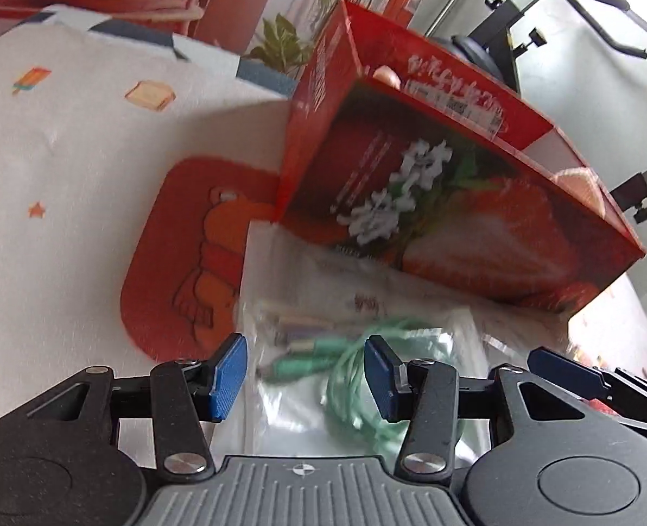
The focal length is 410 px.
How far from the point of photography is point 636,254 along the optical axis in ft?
0.924

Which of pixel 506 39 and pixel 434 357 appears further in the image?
pixel 506 39

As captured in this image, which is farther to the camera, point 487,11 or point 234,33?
point 487,11

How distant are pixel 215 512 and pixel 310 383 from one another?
151 millimetres

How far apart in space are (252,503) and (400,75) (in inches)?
17.10

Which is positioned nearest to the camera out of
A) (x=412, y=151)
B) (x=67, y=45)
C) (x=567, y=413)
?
(x=567, y=413)

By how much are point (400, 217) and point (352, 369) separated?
10.8 cm

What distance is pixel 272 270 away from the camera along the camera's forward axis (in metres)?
0.242

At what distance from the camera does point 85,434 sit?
61 mm

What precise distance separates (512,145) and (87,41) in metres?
0.516

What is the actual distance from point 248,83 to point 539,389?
417mm

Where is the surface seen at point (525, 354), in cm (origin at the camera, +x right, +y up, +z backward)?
(14.6, -6.7, -26.2)

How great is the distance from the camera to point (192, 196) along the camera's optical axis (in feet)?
0.882

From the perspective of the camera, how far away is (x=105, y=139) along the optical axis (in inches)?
10.32

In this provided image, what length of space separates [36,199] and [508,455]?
265 mm

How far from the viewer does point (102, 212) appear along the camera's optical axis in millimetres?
225

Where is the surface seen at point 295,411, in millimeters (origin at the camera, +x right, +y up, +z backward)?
(-13, -73, -189)

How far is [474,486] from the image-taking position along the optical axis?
54mm

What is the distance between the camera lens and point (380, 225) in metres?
0.268

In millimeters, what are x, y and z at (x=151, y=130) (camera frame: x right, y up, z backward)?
(-137, 106, -292)

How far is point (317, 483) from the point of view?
5.7 centimetres

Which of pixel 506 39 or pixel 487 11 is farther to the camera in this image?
pixel 487 11

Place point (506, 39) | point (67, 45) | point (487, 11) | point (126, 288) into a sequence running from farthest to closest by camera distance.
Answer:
point (487, 11) > point (506, 39) > point (67, 45) > point (126, 288)
